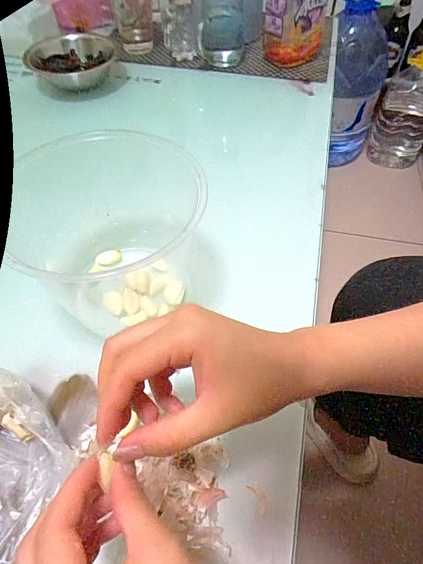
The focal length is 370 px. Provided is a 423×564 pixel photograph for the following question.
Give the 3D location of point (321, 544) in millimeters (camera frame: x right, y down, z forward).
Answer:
(185, 443, 634)

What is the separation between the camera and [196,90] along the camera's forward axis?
694 mm

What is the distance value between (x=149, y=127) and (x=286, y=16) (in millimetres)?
307

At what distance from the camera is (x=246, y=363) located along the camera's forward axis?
204 millimetres

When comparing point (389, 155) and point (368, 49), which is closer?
point (368, 49)

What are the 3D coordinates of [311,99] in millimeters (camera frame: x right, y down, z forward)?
(173, -317, 653)

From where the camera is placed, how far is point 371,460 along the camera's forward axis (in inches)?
26.64

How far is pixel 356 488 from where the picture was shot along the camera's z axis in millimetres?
665

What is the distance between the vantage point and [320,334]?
233 millimetres

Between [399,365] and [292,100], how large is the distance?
57.7 cm

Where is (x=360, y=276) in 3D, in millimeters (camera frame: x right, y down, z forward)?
(158, -5, 400)

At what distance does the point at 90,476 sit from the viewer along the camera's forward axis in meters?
0.191

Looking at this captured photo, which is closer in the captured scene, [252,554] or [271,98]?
[252,554]

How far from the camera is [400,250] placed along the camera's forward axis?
1.050m

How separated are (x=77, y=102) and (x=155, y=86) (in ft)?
0.454

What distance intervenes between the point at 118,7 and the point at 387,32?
2.727 feet

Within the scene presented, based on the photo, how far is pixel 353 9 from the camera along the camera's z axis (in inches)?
37.11

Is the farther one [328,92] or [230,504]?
[328,92]

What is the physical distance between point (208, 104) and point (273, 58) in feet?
0.463

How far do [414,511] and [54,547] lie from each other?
2.263ft

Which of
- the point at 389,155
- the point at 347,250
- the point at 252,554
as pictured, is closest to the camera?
the point at 252,554

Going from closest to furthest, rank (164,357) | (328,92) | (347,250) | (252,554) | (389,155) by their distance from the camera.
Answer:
(164,357) < (252,554) < (328,92) < (347,250) < (389,155)

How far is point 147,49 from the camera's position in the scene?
0.746m
